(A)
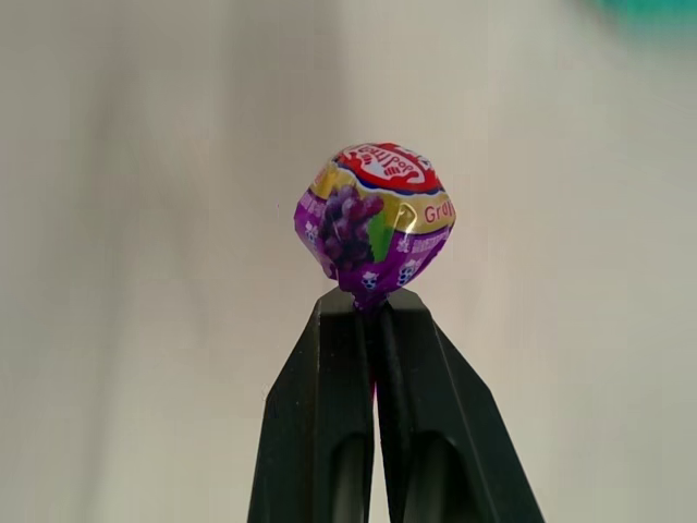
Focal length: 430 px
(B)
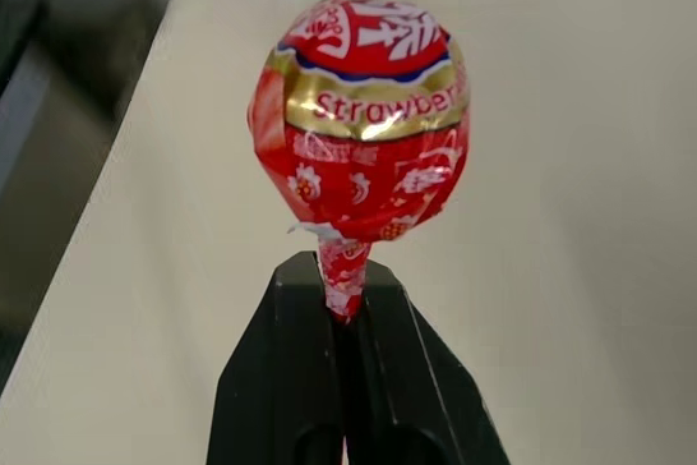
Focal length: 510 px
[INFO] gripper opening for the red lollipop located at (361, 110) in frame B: 3.1 centimetres
